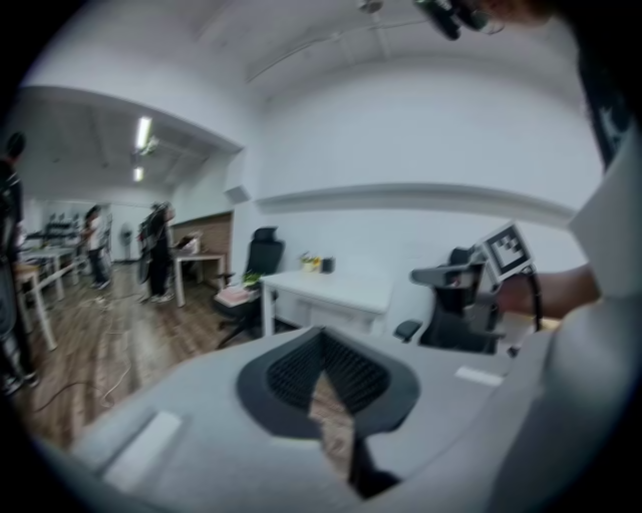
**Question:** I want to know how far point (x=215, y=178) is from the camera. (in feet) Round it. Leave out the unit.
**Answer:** 8

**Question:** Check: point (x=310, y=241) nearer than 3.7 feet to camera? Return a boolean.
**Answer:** False

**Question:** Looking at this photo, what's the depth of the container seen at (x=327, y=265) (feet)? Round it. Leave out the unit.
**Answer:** 4

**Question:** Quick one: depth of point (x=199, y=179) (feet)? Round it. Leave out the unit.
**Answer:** 9

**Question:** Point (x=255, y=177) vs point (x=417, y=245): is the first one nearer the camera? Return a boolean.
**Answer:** False

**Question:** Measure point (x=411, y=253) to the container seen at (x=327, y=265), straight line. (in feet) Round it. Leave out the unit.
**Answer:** 2

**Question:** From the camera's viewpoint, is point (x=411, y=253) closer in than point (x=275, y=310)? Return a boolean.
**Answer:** True

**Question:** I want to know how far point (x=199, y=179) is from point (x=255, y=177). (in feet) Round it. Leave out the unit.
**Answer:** 8

